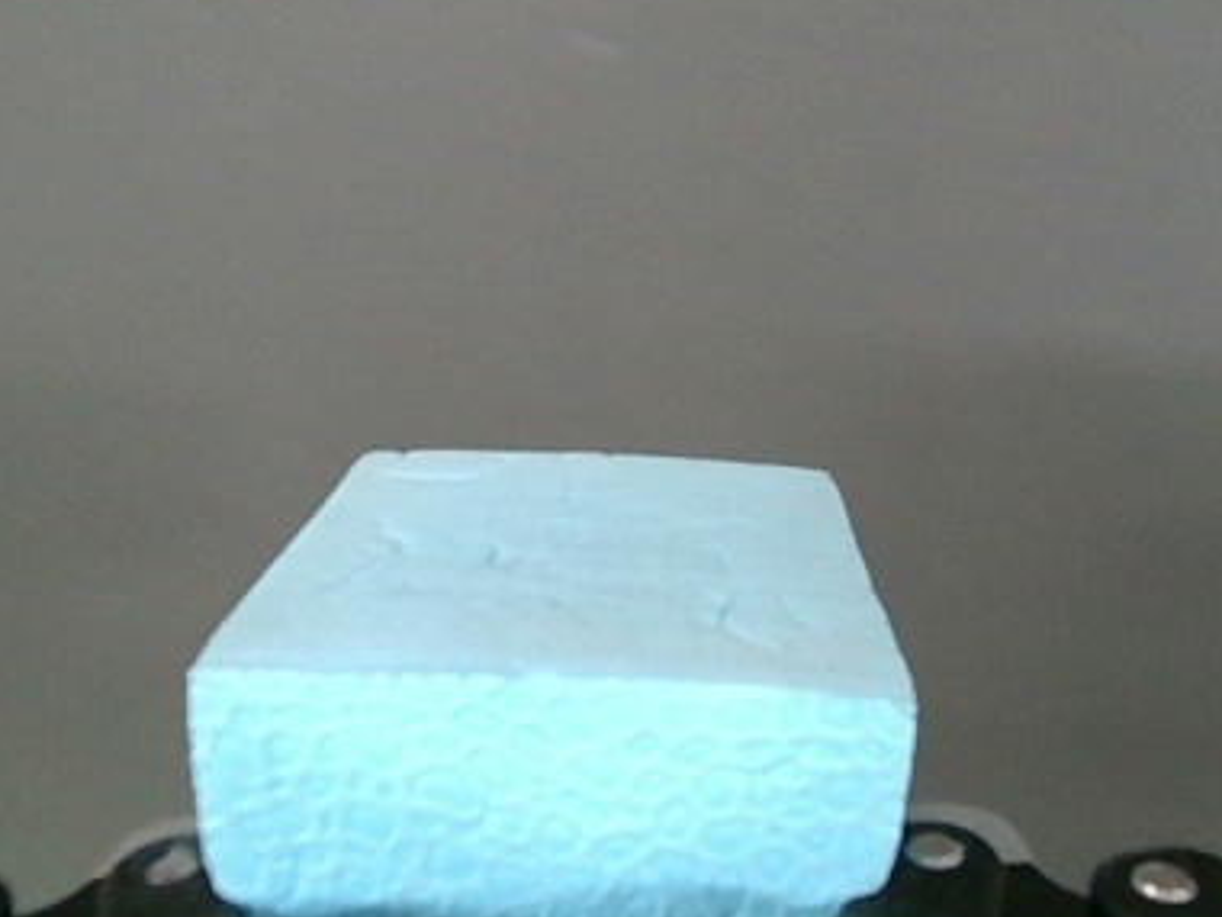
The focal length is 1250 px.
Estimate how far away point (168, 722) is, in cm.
60.3
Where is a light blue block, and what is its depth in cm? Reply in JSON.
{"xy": [548, 696], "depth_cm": 10.9}
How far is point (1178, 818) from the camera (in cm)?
59.1
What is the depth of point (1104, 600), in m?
0.56
